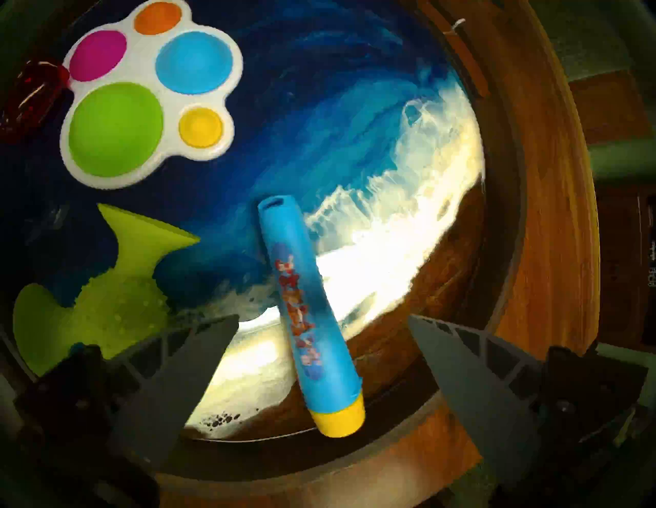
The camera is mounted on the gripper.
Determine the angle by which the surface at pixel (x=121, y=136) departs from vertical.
about 75 degrees
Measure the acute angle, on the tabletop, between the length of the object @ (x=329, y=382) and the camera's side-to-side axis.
about 78 degrees
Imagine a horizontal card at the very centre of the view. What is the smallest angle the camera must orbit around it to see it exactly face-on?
about 20 degrees
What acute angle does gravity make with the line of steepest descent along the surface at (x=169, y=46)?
about 81 degrees
